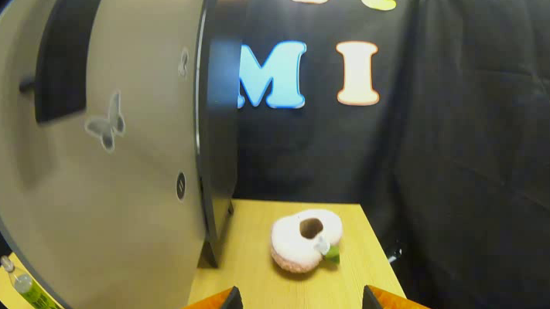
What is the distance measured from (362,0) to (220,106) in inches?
35.07

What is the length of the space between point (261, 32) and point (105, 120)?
893 mm

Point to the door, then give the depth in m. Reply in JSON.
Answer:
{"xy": [116, 205], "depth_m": 0.162}

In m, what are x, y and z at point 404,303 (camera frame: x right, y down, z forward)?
(0.068, 0.089, 0.095)

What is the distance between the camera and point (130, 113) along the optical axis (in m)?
0.183

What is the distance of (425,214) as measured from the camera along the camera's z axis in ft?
2.289

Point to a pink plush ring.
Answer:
(305, 240)

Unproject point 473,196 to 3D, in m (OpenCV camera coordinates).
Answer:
(0.568, 0.122, 0.531)

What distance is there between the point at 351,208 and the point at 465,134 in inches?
18.09

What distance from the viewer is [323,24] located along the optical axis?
0.853 metres

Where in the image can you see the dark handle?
(66,43)

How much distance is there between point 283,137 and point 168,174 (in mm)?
632

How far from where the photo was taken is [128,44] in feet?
0.515

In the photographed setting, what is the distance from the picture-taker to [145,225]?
0.676 ft

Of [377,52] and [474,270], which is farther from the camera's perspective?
[377,52]

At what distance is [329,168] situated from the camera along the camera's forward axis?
0.887 meters

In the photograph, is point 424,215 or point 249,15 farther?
point 249,15

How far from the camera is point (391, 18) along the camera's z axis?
806 mm

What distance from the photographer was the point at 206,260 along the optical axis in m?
0.494

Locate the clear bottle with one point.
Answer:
[37,297]

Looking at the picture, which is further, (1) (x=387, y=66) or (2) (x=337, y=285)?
(1) (x=387, y=66)
